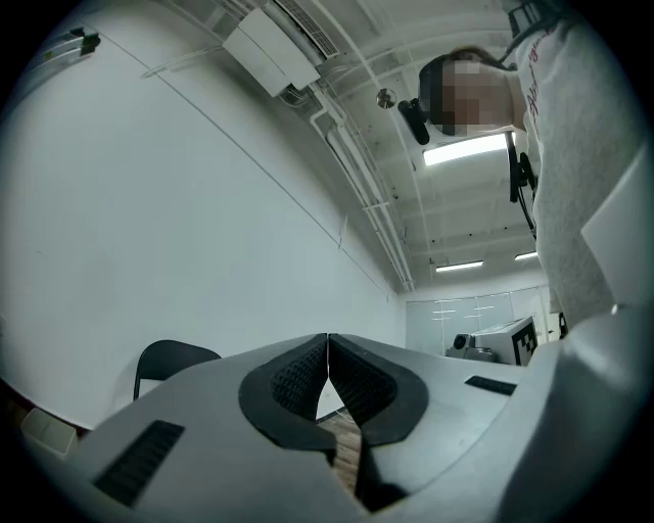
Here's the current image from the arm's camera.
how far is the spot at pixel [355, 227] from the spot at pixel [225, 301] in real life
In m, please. 2.108 m
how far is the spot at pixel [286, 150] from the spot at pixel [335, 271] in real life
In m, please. 1.428 m
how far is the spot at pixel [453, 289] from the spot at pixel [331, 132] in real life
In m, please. 4.723 m
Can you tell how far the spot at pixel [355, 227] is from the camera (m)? Roughly 2.445 m.
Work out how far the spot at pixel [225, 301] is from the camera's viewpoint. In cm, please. Roughly 79.9 cm.
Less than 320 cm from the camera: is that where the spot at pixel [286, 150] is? Yes
